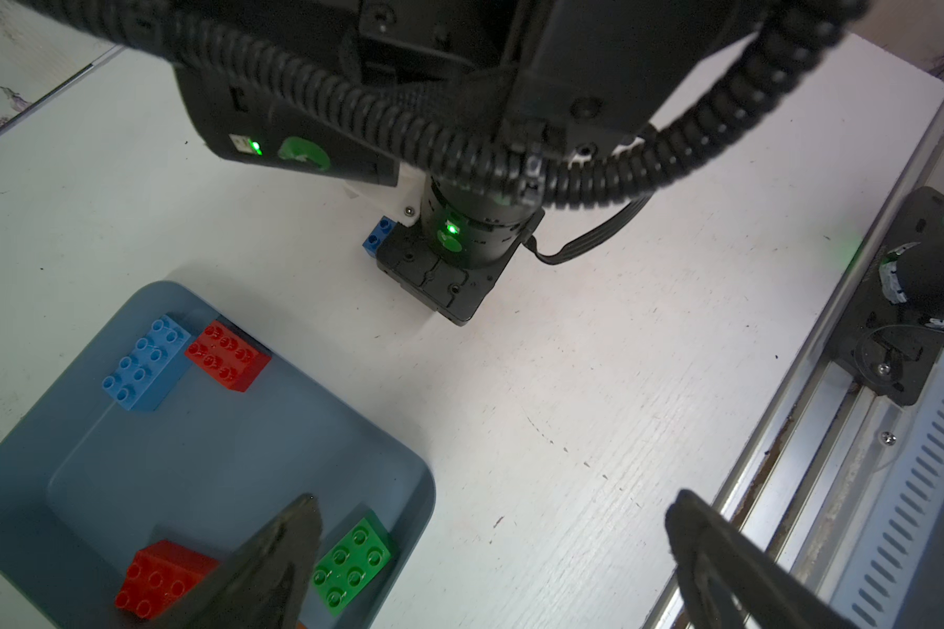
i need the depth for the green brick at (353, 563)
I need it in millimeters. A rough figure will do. 236 mm
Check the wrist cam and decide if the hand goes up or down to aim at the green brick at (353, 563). down
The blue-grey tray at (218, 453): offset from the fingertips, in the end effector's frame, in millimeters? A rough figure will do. 216 mm to the left, 128 mm down and 135 mm forward
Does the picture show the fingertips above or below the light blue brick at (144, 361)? below
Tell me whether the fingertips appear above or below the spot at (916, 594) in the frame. above
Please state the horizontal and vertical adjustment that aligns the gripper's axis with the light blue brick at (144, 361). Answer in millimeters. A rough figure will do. 273 mm to the left and 69 mm down
